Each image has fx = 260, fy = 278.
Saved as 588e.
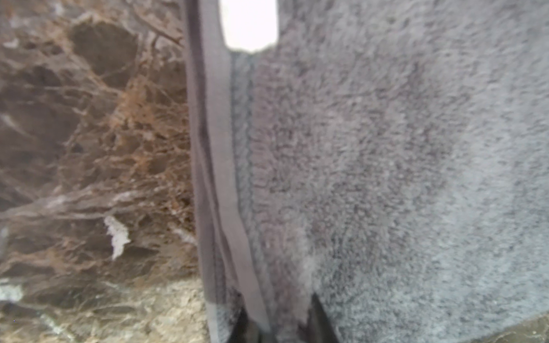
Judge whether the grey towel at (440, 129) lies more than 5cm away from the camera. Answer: yes
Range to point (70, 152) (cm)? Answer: 8.1cm
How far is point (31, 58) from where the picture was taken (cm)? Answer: 7.0cm
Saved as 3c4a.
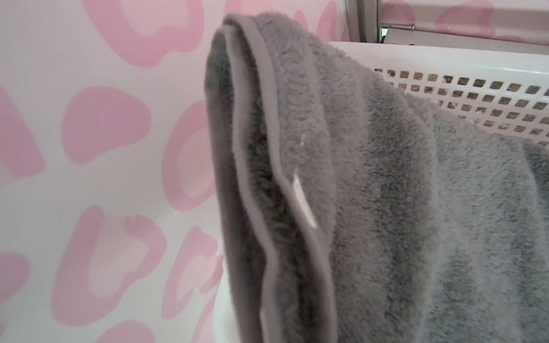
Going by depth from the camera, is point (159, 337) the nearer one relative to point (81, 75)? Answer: no
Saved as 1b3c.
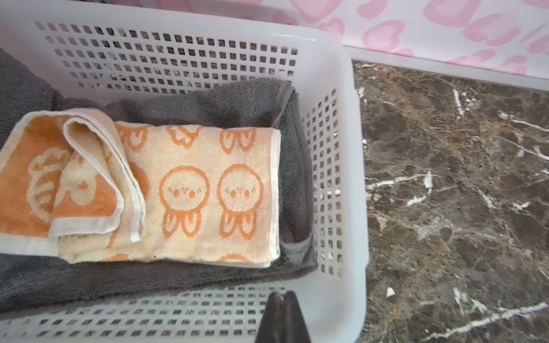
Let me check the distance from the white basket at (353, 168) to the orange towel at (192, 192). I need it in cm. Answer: 15.6cm
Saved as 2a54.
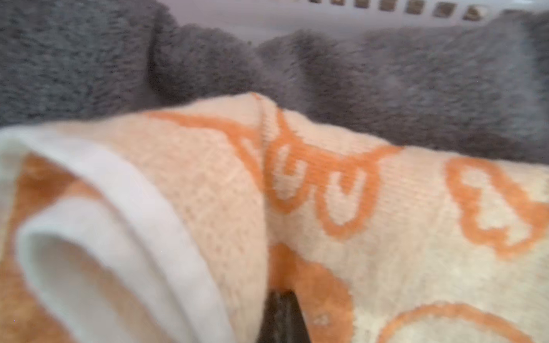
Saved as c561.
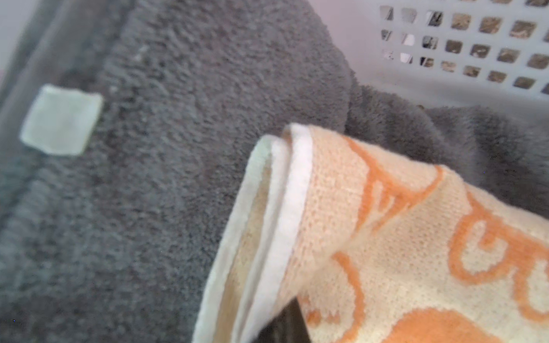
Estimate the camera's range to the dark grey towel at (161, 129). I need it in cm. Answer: 6.2cm
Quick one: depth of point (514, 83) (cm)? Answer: 11.2cm
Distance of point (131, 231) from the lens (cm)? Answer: 6.7cm
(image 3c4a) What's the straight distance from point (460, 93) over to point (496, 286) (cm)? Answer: 14.9cm
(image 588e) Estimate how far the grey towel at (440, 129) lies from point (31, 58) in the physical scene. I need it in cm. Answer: 12.0cm
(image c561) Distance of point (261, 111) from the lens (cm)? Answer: 7.8cm
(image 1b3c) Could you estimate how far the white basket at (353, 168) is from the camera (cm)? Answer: 21.9cm
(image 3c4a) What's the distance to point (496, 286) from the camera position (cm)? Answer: 11.6cm
